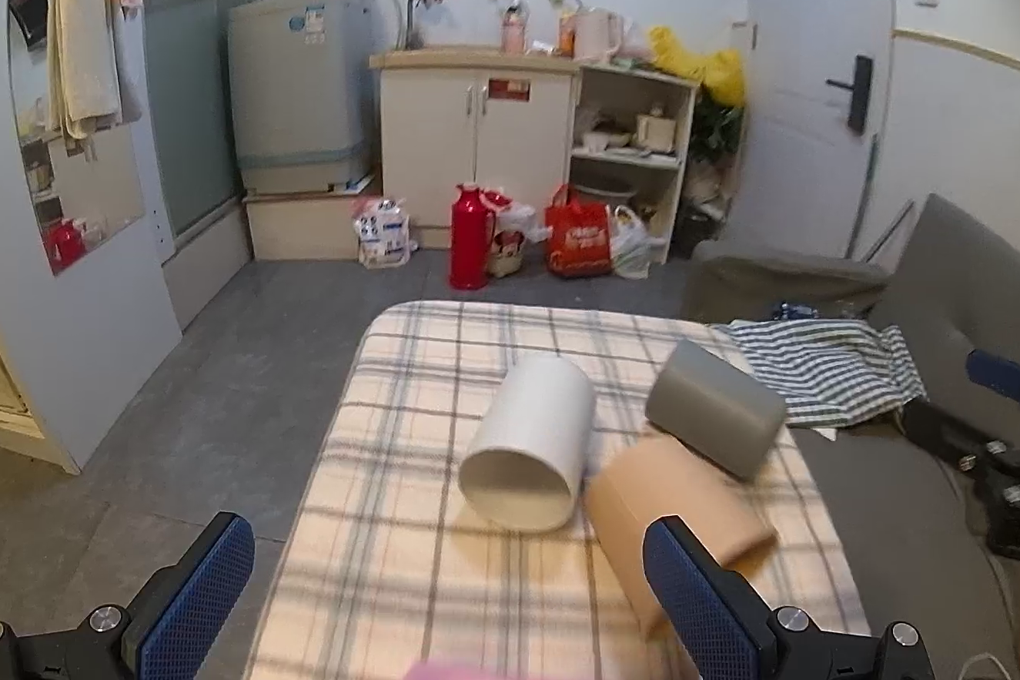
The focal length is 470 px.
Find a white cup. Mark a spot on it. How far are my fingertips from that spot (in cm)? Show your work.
Where the fingertips would meet: pixel (446, 507), depth ≈ 13.1 cm
White cup: pixel (531, 446), depth ≈ 24.6 cm
Forward = object depth - fingertip depth = 24.6 - 13.1 = 11.5 cm
Right of the fingertips ≈ 4.4 cm
Down from the fingertips ≈ -0.2 cm
Distance = √(forward² + right² + down²) = √(11.5² + 4.4² + (-0.2)²) = 12.3 cm
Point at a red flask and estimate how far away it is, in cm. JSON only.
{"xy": [469, 238], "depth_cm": 147.4}
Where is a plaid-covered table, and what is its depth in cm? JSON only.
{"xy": [435, 596], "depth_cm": 24.7}
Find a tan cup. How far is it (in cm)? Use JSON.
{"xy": [677, 479], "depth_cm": 21.6}
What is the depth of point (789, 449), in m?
0.325
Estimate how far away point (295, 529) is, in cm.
27.8
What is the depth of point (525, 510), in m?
0.285
